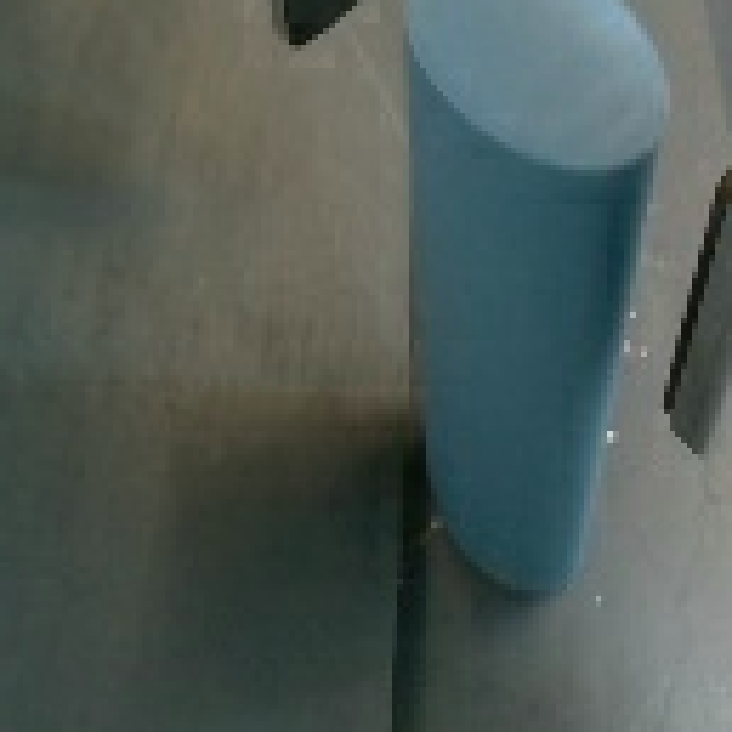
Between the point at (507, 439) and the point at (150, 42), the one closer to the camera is the point at (507, 439).
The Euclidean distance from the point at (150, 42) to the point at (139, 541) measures 81 millimetres.
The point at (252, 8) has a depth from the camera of 212 millimetres.
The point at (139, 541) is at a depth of 151 millimetres.
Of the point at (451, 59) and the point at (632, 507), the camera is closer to the point at (451, 59).
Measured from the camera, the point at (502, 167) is 115 millimetres away.
